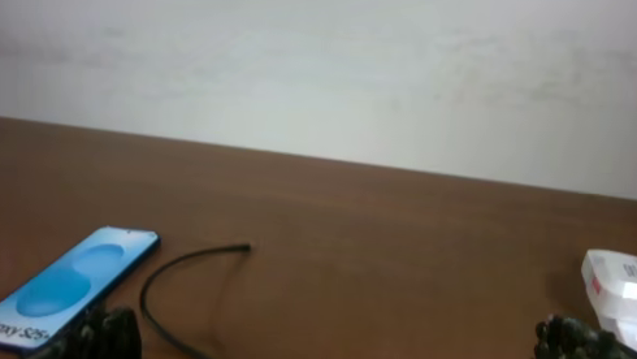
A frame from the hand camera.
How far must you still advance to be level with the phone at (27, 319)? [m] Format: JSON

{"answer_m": 0.184}

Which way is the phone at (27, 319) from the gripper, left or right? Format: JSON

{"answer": "left"}

